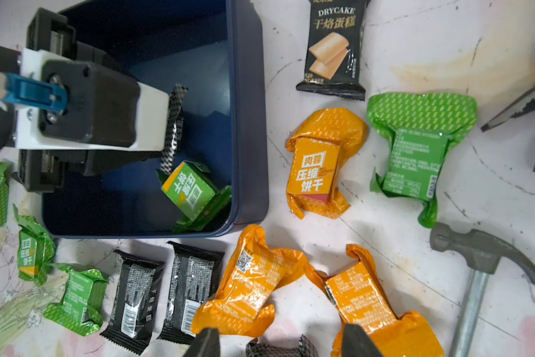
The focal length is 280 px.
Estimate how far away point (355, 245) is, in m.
0.19
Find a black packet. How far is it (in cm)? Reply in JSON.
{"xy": [332, 67], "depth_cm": 20.7}
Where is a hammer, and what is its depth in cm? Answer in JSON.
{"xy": [483, 248], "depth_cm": 17.0}
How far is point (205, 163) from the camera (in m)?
0.25
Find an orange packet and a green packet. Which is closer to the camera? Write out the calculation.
Orange packet: at (261, 268), depth ≈ 20.2 cm
Green packet: at (77, 311), depth ≈ 27.0 cm
Compare the depths: 20.2 < 27.0
Closer to the camera: orange packet
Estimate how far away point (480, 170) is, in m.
0.19
